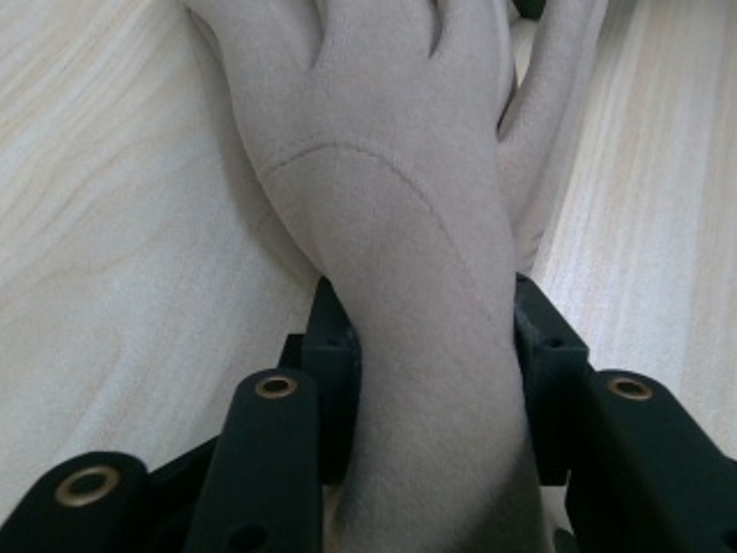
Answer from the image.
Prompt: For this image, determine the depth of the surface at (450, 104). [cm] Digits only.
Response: 9.4

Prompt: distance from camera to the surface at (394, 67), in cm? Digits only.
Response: 9.5

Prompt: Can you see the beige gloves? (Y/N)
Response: Y

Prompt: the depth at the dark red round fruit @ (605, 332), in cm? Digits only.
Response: Not in this picture

